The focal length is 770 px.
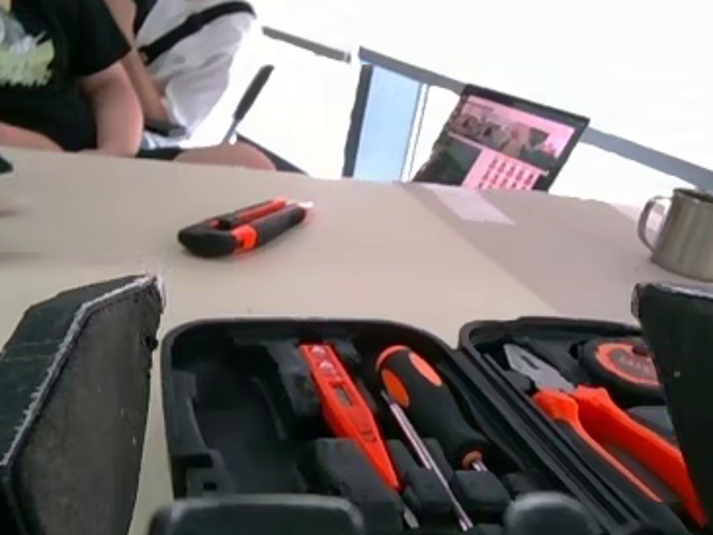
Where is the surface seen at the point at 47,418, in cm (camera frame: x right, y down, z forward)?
(-2.6, 1.3, 6.4)

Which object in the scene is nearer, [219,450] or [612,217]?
[219,450]

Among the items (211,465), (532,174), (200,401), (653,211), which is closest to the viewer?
(211,465)

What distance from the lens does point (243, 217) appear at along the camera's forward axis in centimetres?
55.8

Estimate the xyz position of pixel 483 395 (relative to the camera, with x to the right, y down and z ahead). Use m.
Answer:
(0.057, 0.057, 0.345)

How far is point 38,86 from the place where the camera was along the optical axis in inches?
43.02

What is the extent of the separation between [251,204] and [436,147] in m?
0.731

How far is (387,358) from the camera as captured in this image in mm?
370

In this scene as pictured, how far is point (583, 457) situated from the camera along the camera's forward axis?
12.16 inches

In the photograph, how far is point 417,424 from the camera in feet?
1.084

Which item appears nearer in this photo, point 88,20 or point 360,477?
point 360,477

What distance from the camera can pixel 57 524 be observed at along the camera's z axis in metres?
0.064

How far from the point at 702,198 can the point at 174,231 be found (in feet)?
1.553

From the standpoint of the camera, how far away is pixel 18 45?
107.4 cm

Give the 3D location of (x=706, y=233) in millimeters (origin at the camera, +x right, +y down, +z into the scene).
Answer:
(306, -30, 675)

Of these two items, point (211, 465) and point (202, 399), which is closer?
point (211, 465)

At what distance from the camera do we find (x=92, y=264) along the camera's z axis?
461 mm

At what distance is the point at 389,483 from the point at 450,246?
1.231ft

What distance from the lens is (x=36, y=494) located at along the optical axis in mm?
60

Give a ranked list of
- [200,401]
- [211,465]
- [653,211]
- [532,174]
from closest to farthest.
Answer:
[211,465] < [200,401] < [653,211] < [532,174]

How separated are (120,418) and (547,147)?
1.072 metres

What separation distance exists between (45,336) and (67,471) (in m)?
0.014

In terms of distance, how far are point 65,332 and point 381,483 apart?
0.217 metres
